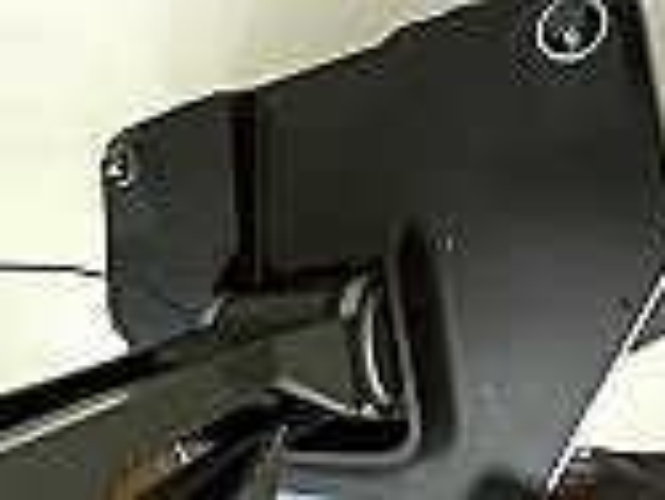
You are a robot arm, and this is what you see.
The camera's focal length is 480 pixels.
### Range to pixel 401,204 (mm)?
about 444 millimetres

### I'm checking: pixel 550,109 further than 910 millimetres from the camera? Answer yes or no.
no

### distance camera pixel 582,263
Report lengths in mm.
about 383 millimetres

